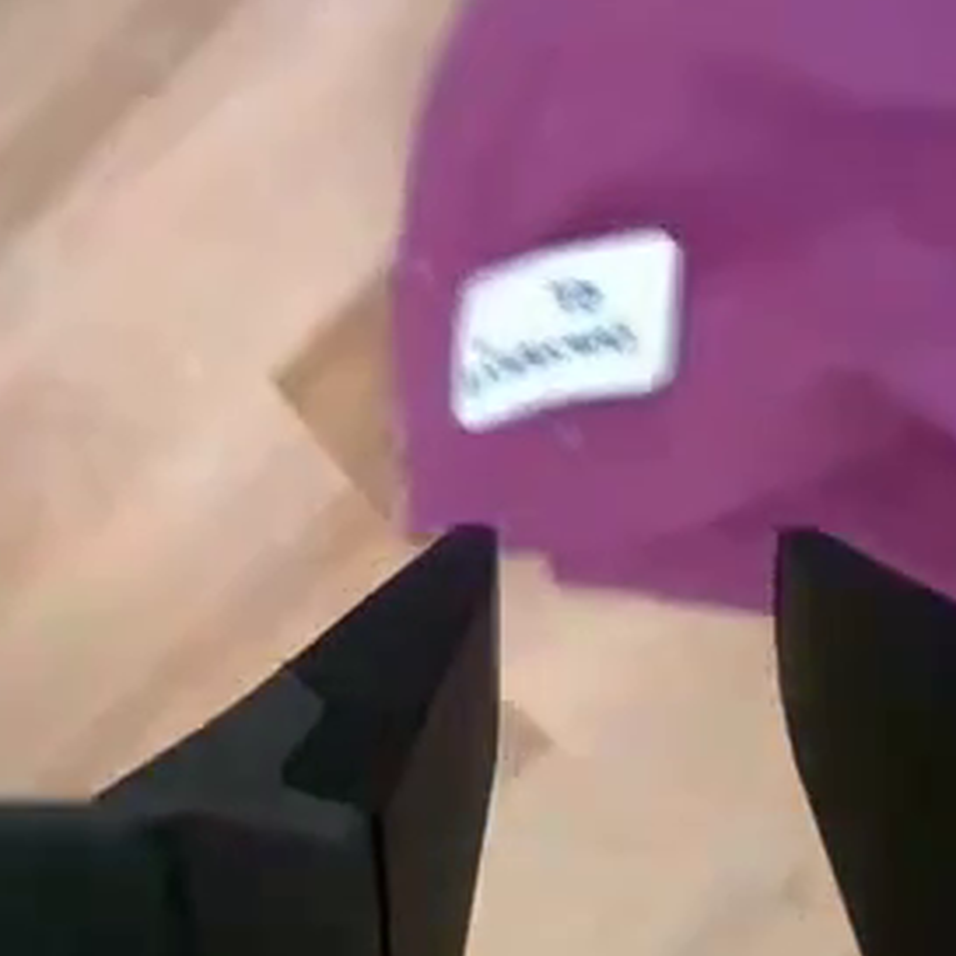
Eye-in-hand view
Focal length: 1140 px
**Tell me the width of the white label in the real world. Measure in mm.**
34

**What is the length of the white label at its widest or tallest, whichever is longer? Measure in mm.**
53

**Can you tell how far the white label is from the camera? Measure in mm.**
239

